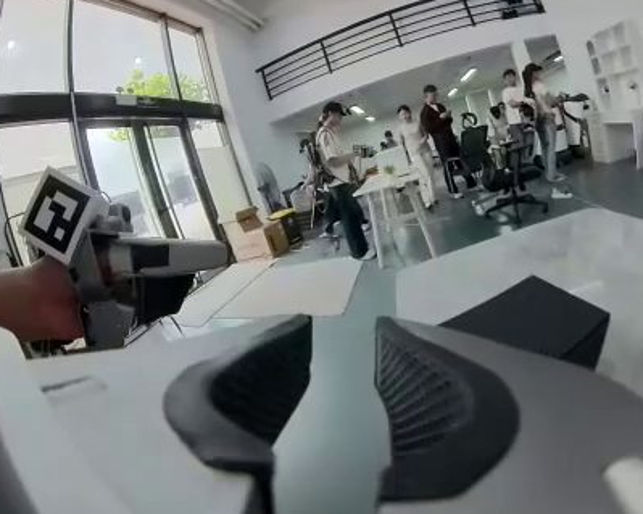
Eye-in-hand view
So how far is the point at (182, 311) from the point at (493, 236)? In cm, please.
approx. 343.5 cm

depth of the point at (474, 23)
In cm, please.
approx. 273.8 cm

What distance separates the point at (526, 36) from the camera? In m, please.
approx. 2.403 m

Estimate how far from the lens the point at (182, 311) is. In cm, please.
approx. 279.1 cm

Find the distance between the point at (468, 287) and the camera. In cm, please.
approx. 47.2 cm

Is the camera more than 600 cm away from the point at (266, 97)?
no

